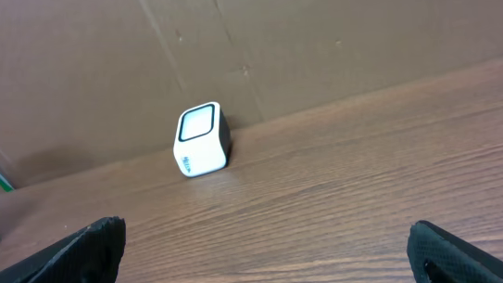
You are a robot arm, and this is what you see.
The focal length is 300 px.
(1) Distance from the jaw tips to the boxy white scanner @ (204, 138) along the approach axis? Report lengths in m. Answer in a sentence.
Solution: To be level with the boxy white scanner @ (204, 138), the gripper must still advance 0.395 metres.
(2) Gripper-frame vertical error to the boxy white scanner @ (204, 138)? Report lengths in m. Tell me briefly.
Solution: The gripper should go 0.170 metres down.
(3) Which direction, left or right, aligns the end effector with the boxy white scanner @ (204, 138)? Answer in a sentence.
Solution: Aligning the TCP with the boxy white scanner @ (204, 138) requires a shift to the left.
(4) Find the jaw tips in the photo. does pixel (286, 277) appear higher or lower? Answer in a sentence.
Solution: Pixel (286, 277) is lower in the photo.
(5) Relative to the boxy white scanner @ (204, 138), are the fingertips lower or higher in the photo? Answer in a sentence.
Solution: The fingertips are lower in the photo.
